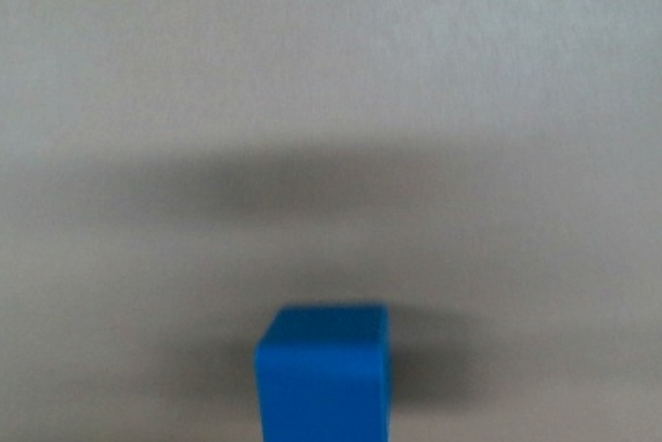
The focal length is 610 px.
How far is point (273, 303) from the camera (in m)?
0.27
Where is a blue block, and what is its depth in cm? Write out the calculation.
Position in the image: (320, 363)
Opposite edges: (257, 382), (388, 382)
Size in pixels = 388 − 257 = 131 px
Physical size ≈ 5.0 cm
Depth = focal length × physical size / size in pixels = 610 × 5.0 / 131 = 23.3 cm
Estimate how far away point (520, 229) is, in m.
0.26
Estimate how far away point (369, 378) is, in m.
0.23
